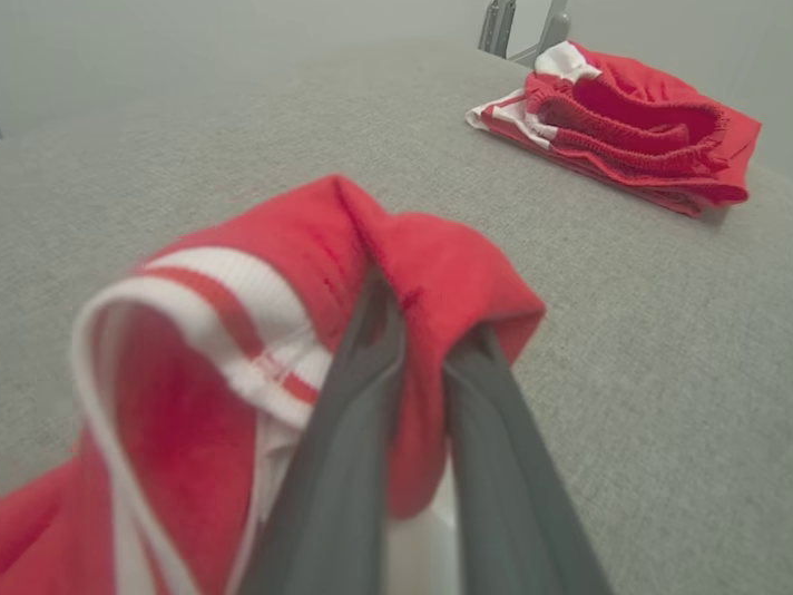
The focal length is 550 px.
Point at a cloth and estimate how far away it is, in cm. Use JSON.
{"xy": [609, 115], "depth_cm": 33.0}
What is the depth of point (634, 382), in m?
0.207
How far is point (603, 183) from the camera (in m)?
0.323
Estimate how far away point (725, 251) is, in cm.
29.5
